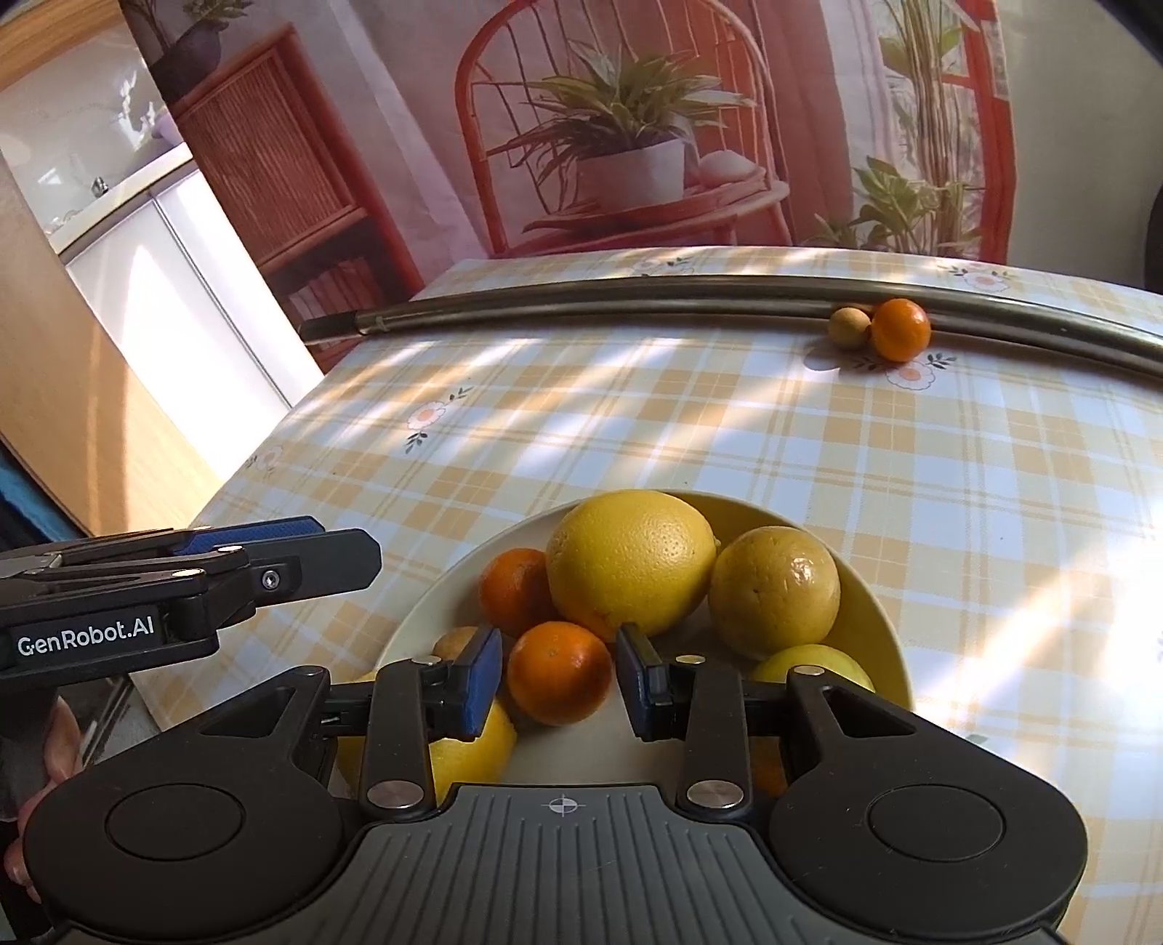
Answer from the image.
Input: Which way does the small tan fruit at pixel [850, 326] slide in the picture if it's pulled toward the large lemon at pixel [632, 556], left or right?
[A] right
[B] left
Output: [B] left
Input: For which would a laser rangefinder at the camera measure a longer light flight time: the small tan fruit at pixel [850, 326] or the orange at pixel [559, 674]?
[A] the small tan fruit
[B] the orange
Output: [A] the small tan fruit
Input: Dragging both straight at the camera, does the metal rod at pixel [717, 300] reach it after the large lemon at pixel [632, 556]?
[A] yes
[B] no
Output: [A] yes
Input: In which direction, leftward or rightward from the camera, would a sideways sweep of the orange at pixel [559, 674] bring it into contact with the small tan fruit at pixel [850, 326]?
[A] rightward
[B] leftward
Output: [A] rightward
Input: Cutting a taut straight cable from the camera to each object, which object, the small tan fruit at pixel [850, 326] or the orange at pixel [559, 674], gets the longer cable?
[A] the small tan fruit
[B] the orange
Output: [A] the small tan fruit
